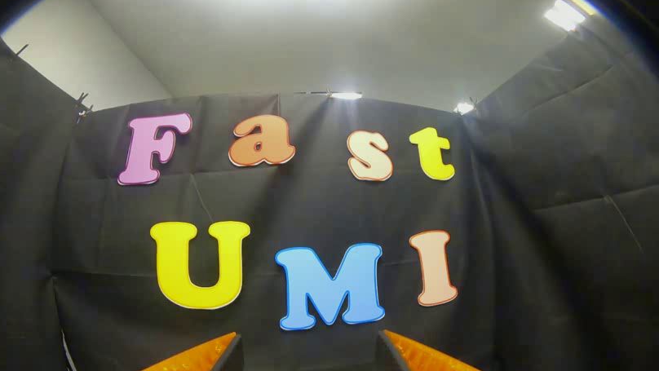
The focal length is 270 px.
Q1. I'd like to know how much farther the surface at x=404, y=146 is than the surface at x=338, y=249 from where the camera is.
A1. The surface at x=404, y=146 is 22.2 centimetres farther back.

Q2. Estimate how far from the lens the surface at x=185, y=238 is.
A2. Around 70.9 centimetres.

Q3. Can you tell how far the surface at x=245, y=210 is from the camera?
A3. It's about 78.7 centimetres away.

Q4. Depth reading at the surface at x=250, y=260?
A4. Looks like 73.0 centimetres.

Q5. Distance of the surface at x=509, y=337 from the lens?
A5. I'd estimate 66.5 centimetres.

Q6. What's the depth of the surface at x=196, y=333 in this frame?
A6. 59.7 centimetres.

